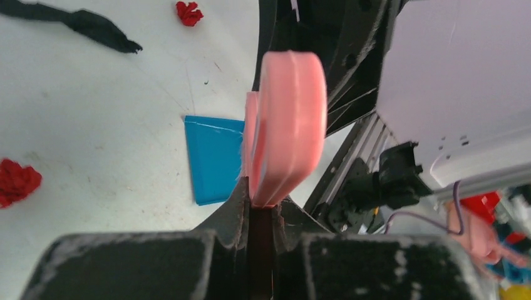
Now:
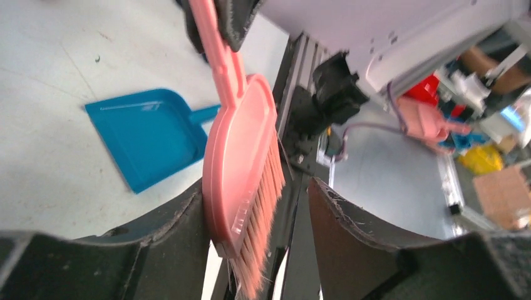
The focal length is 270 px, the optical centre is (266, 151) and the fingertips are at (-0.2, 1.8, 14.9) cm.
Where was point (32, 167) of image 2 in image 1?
[131, 152]
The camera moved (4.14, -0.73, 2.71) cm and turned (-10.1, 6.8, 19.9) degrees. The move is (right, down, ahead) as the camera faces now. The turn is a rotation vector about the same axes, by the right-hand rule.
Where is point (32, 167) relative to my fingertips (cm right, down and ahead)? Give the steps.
In image 1: (131, 152)
Lens distortion: small
Corrected for the turn = (131, 152) rotated by (10.1, -6.8, -19.9) degrees = (90, 159)
Parallax in x = 90 - 32 = 58 px
Pixels from centre = 90 - 266 = -176 px
Depth = (focal length * move right - pixels from centre * move ahead) / parallax = (270 * 4.14 - (-176) * 2.71) / 58 = (1117.8 - (-476.96)) / 58 = 1594.76 / 58 = 27.5 cm
Right of the camera ~ -24.2 cm
Down from the camera ~ 1.7 cm
Offset = (right, down, depth) - fingertips = (-24.2, 1.7, 27.5) - (-0.2, 1.8, 14.9) = (-24.0, -0.1, 12.6) cm
Would the fingertips close on that exact spot? no
